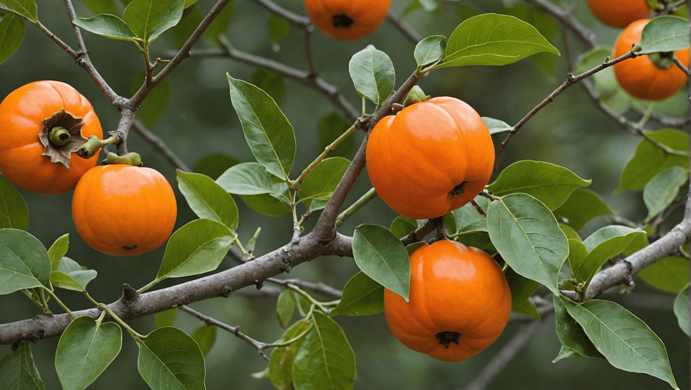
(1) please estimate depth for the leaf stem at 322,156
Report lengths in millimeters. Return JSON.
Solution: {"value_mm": 409}
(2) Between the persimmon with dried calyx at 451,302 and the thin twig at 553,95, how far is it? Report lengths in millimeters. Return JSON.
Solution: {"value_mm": 131}
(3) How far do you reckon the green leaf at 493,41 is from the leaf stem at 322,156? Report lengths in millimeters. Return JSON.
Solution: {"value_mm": 117}
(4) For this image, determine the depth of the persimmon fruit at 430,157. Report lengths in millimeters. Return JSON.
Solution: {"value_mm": 358}
